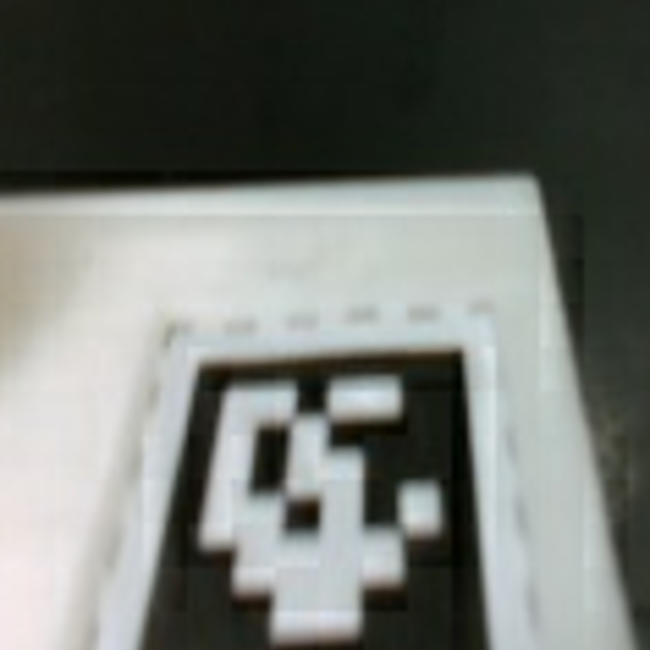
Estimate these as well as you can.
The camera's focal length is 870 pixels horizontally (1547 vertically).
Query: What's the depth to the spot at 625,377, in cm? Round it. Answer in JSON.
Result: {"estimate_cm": 15}
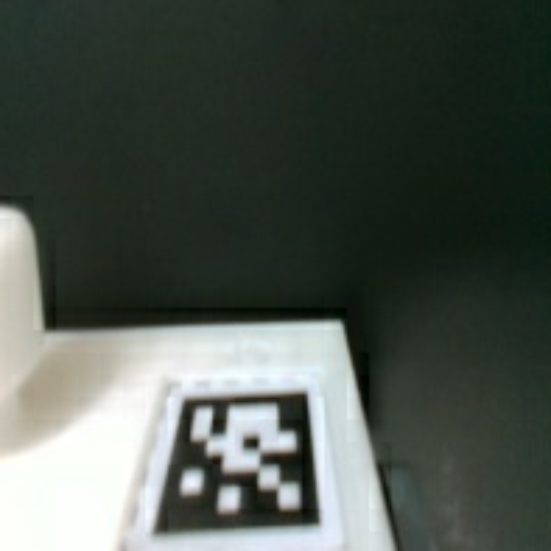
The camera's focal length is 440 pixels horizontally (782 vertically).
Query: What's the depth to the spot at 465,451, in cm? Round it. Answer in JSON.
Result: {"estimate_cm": 10}
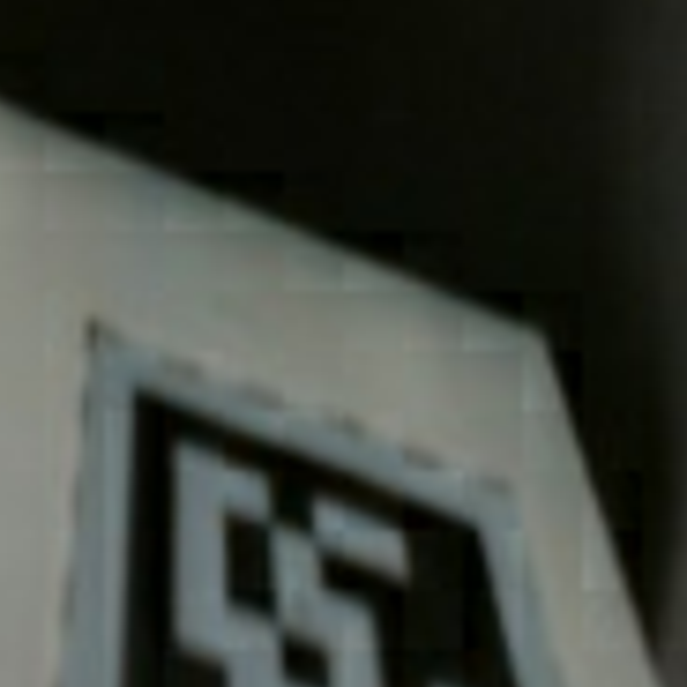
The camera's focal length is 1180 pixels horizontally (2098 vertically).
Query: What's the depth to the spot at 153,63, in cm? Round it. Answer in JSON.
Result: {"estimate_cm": 8}
